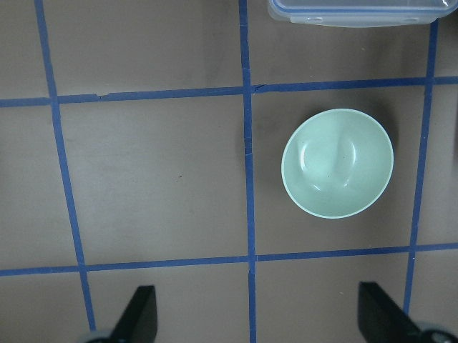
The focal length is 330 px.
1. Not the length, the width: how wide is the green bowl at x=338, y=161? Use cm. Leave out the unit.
13.1
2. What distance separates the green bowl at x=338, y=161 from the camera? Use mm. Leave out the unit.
447
